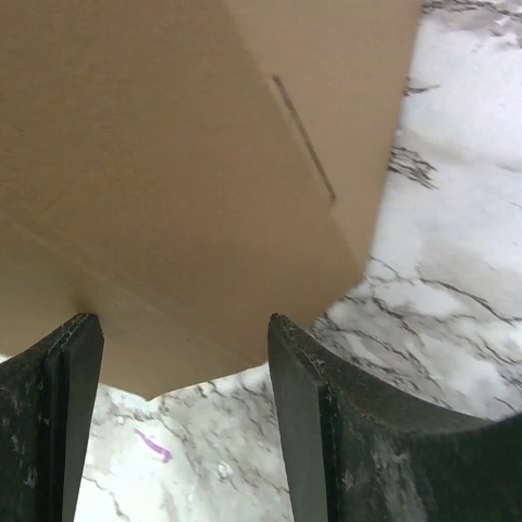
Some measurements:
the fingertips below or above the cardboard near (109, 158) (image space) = below
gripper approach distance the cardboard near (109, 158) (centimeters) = 0.6
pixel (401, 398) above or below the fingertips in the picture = below
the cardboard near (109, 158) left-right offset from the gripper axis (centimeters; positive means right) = -1.5
